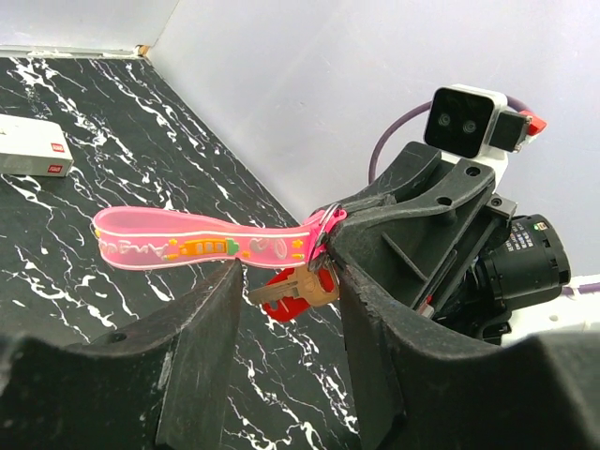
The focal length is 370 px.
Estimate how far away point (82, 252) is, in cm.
38.1
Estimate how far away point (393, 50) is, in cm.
60.0
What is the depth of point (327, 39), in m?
0.627
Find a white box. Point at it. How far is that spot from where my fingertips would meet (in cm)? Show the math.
Where the fingertips would meet: pixel (288, 274), depth ≈ 14.9 cm
White box: pixel (34, 149), depth ≈ 37.5 cm
Ahead = object depth − fingertip depth = 37.5 − 14.9 = 22.6 cm
Right of the fingertips ≈ -26.5 cm
Down from the fingertips ≈ -9.9 cm
Total distance = √(ahead² + right² + down²) = √(22.6² + (-26.5)² + (-9.9)²) = 36.2 cm
